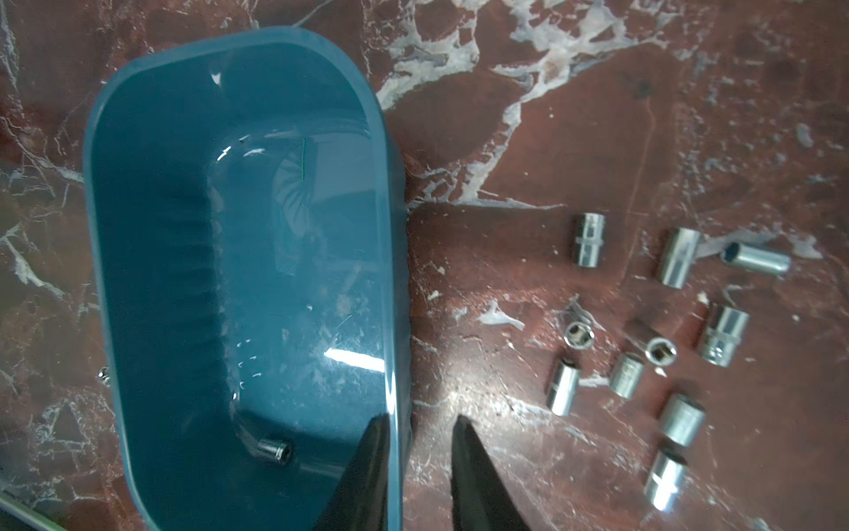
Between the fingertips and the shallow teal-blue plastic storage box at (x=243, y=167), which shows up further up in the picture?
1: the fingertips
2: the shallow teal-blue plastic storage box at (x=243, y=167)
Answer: 2
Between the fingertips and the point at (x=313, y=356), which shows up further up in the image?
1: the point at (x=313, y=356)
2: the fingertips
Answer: 1
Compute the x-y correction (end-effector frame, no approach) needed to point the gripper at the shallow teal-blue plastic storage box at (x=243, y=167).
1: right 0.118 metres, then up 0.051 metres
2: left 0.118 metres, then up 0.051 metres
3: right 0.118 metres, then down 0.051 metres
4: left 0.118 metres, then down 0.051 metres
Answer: 2
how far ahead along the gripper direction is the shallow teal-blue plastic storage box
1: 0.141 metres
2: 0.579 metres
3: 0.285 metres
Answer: 1
